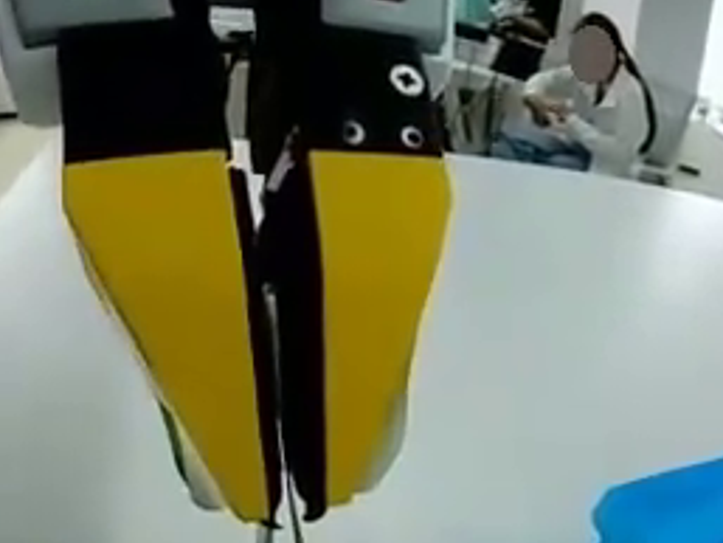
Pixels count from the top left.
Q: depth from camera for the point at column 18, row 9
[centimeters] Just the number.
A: 7.0
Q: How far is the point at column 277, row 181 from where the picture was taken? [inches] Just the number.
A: 3.4
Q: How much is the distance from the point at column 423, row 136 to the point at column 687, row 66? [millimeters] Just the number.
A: 4692
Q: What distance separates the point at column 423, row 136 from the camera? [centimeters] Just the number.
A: 8.4
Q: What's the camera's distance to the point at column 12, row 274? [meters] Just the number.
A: 0.317
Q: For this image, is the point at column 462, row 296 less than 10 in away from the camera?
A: no
